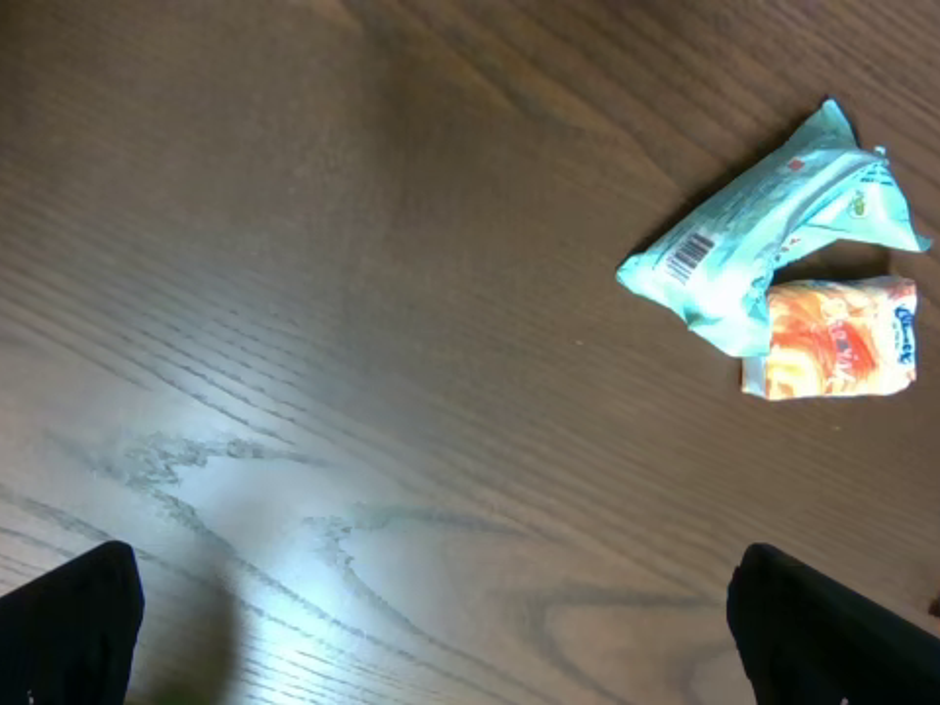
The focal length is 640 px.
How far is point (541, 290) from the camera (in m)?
0.300
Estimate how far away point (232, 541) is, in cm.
30.3
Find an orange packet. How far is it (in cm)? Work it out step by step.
Pixel: (835, 337)
Endpoints: (770, 341), (915, 335)
Apparent size = sqrt((915 - 770)**2 + (341 - 335)**2) = 145 px
Actual size ~ 6.9 cm
Distance from the camera = focal length * actual size / apparent size = 640 * 6.9 / 145 = 30.5 cm
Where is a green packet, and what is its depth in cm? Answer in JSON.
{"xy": [774, 228], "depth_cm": 26.6}
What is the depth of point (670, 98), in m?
0.291
